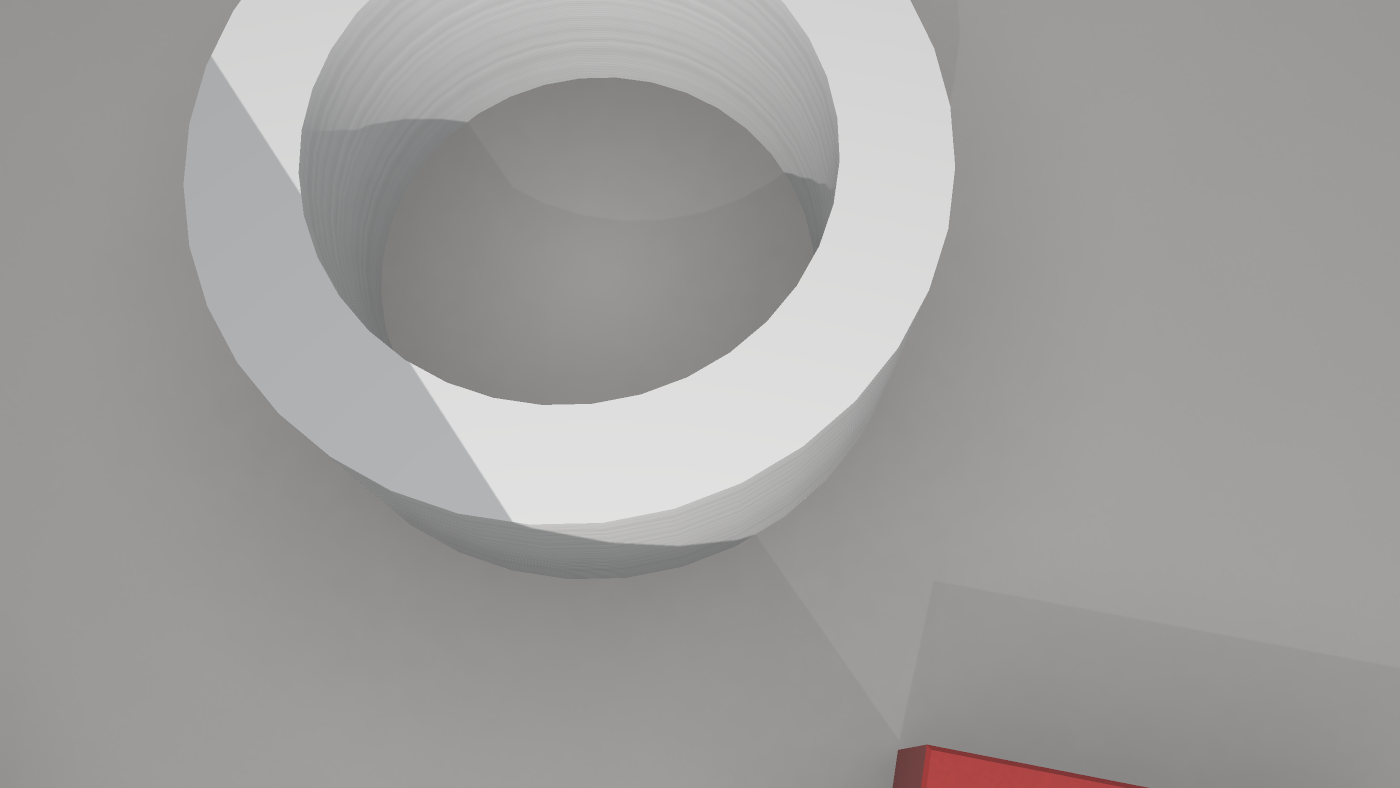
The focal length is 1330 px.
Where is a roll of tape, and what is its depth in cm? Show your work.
Position in the image: (566, 478)
Edges: (202, 289), (928, 289)
Apparent size = 928 - 202 = 726 px
Actual size ≈ 9.9 cm
Depth = focal length × actual size / apparent size = 1330 × 9.9 / 726 = 18.1 cm
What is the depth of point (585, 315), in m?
0.231
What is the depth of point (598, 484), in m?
0.174
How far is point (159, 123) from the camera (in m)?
0.243
